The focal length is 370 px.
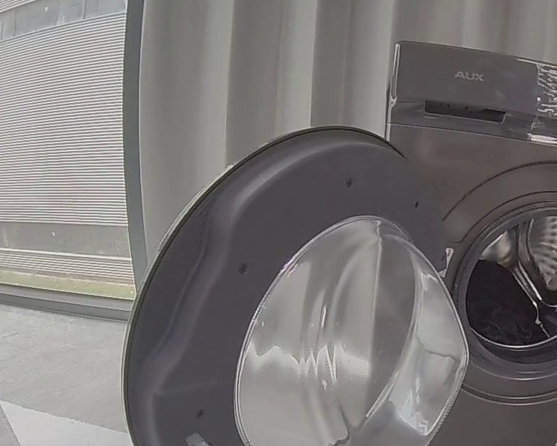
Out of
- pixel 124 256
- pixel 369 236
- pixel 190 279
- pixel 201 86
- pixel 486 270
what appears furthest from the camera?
pixel 124 256

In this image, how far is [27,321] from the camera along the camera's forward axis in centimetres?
143.1

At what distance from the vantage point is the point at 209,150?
39.61 inches

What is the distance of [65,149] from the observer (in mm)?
1409

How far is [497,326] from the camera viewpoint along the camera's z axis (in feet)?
2.110

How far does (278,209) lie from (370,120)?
0.701 metres

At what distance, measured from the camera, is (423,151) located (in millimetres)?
516

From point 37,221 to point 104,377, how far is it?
0.839 m

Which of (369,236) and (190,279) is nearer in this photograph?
(190,279)

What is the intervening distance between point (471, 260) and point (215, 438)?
45.4 centimetres

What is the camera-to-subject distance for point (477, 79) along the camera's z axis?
46.6 centimetres

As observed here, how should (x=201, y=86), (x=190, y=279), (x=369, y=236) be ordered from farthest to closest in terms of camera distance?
(x=201, y=86), (x=369, y=236), (x=190, y=279)

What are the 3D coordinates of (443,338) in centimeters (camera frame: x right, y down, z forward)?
(18.7, 13.2, 38.3)

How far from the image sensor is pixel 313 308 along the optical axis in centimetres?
30.6

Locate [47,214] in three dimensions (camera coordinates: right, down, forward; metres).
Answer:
(-0.984, -0.056, 1.519)

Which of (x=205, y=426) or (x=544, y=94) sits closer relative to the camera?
(x=205, y=426)

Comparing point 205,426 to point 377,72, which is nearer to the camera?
point 205,426

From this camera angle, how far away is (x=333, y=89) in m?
0.912

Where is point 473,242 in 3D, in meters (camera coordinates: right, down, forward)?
(0.301, 0.025, 0.526)

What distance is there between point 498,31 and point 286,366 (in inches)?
39.40

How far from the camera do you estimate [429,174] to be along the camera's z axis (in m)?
0.520

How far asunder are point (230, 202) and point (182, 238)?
1.63 inches

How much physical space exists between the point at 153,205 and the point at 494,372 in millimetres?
966
